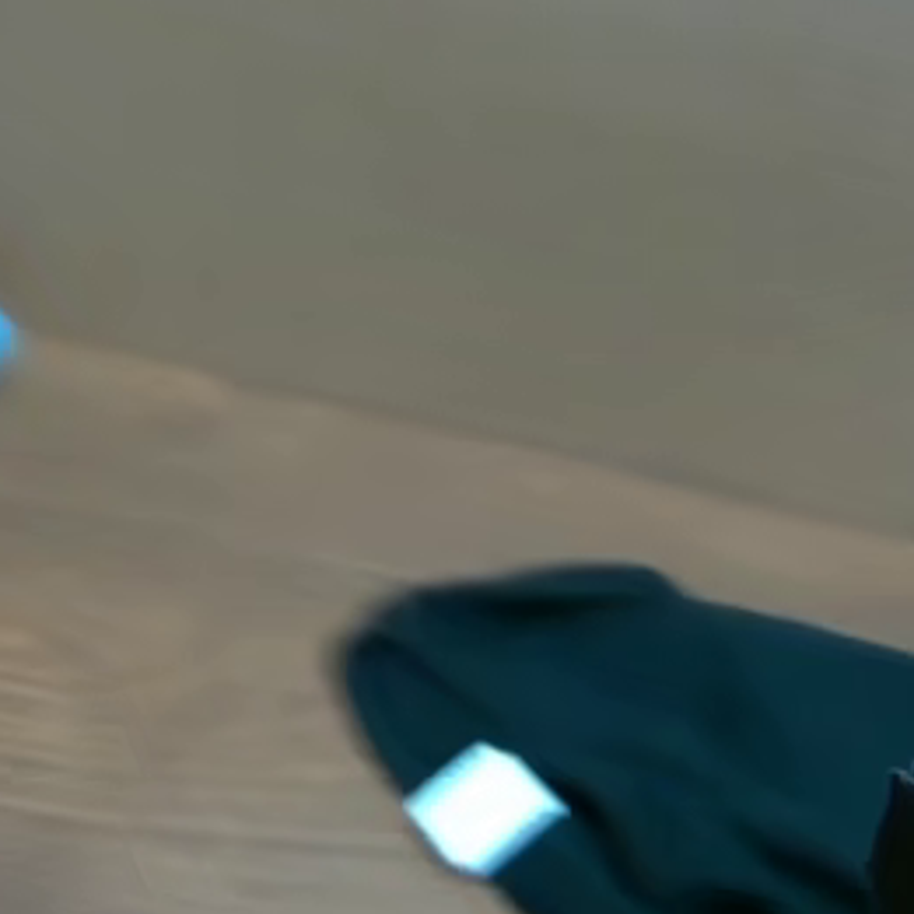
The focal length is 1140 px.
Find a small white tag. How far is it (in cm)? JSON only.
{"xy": [481, 807], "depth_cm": 37.9}
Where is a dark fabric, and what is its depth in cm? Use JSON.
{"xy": [709, 719], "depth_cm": 42.5}
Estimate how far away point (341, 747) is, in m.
0.399
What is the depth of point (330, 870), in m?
0.350
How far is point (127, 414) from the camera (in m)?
0.579
